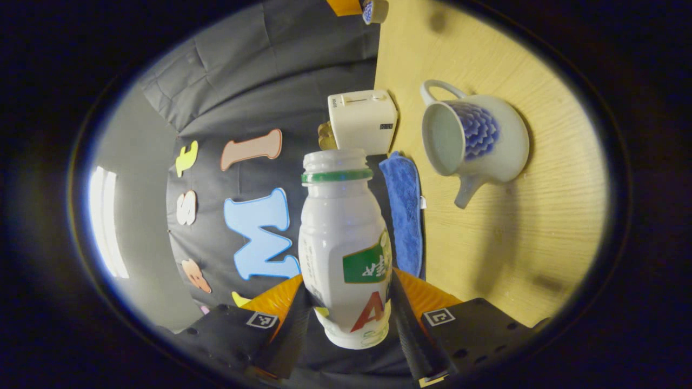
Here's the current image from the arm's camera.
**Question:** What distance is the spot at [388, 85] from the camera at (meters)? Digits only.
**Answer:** 0.380

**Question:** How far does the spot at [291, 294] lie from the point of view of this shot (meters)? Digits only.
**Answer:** 0.094

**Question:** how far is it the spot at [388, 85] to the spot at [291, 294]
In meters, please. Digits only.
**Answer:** 0.538

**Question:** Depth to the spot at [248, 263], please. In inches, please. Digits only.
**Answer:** 23.1

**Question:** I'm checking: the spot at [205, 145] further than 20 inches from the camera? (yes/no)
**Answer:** yes

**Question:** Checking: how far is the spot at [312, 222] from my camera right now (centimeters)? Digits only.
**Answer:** 8.9

